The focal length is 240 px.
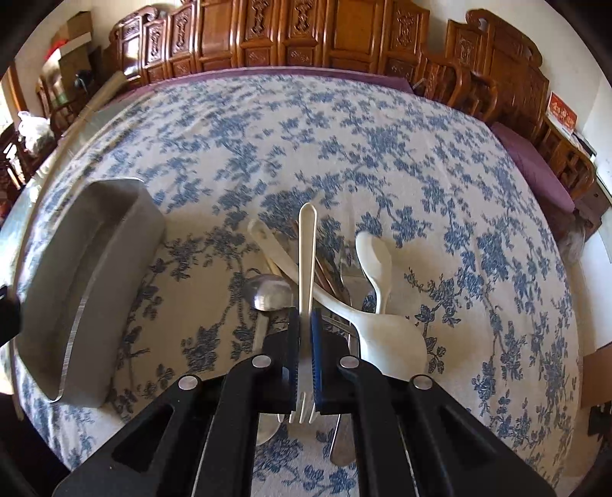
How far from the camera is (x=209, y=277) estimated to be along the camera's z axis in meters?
0.181

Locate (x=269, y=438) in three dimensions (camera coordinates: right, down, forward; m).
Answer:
(-0.023, 0.118, 0.120)

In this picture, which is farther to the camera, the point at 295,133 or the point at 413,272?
the point at 295,133

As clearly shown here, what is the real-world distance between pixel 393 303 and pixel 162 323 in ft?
0.603

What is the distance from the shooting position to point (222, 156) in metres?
0.263

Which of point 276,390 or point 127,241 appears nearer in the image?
point 276,390

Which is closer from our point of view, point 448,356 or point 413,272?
point 448,356

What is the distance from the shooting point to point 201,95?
1.316ft

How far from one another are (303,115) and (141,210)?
281 millimetres

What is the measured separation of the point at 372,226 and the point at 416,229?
0.046m

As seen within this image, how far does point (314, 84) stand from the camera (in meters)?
0.414

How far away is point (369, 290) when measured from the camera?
7.02 inches

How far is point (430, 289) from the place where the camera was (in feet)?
0.587

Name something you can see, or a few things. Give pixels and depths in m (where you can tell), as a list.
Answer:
- metal spoon [270, 293]: 0.169 m
- tray [77, 279]
- white soup spoon [377, 260]: 0.167 m
- white rice paddle [386, 340]: 0.130 m
- blue floral tablecloth [344, 153]: 0.266 m
- white plastic fork [307, 245]: 0.150 m

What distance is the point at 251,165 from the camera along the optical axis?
0.831ft

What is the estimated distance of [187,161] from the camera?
0.857ft

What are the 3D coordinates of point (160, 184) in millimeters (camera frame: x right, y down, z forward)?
(-178, -90, 240)

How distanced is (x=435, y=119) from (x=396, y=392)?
19.83 inches
